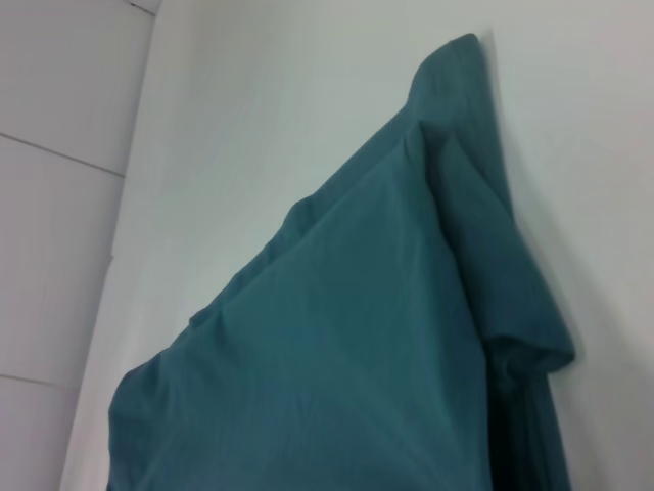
The distance from the camera to the shirt at (358,339) is 32 cm.
From the shirt at (358,339) to the bench at (295,114) it is 25 cm.
The bench at (295,114) has a depth from the camera of 51 cm.
Looking through the camera, the spot at pixel (147,177) is about 96 cm away.
From the viewpoint of this photo, the spot at pixel (242,75) is 68 cm away.
Of the spot at pixel (554,114) and the spot at pixel (320,40), the one with the larger depth is the spot at pixel (320,40).
The camera is separated from the spot at pixel (506,152) by 28 cm.
